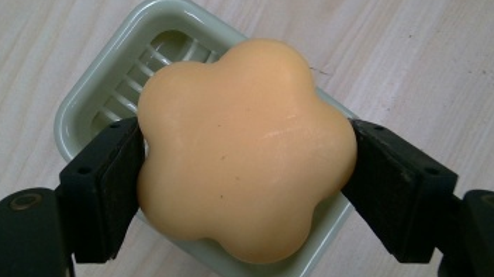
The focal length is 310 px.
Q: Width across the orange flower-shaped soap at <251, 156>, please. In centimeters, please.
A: 5.8 centimeters
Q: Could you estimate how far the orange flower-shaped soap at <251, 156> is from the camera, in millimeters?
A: 80 millimeters
